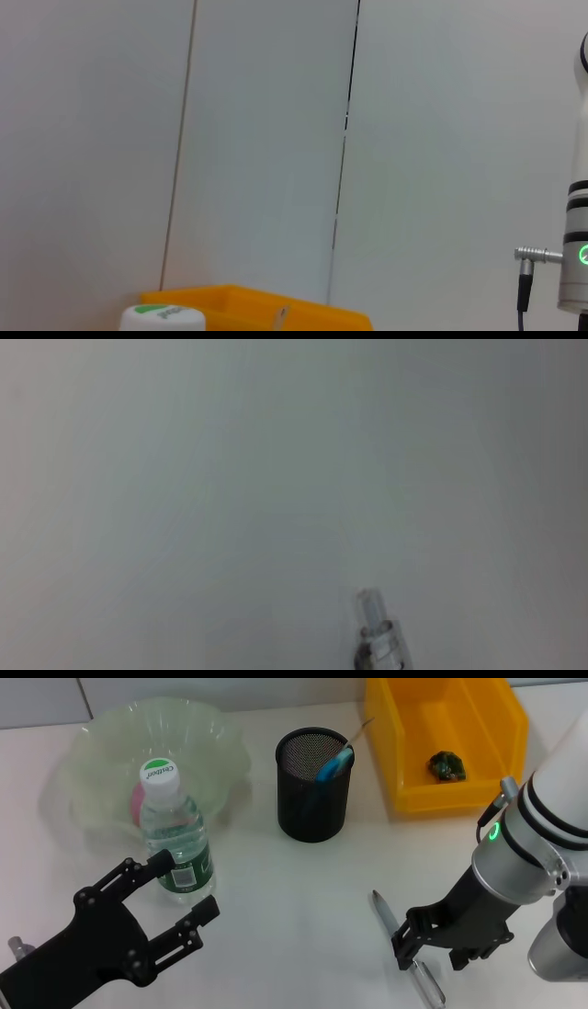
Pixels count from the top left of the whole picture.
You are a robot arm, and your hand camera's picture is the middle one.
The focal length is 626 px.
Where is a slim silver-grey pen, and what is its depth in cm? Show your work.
Pixel: (386, 661)
Edge pixels: (354, 665), (408, 649)
Span in the image = √((408 − 354)² + (665 − 649)²) = 56 px
Real span ≈ 1.8 cm
Depth = focal length × real span ÷ span in the image = 626 × 1.8 ÷ 56 = 20.1 cm
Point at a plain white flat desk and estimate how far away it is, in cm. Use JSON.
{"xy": [168, 479], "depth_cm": 19.3}
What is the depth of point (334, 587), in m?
0.20
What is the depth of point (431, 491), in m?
0.21
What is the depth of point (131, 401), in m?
0.19
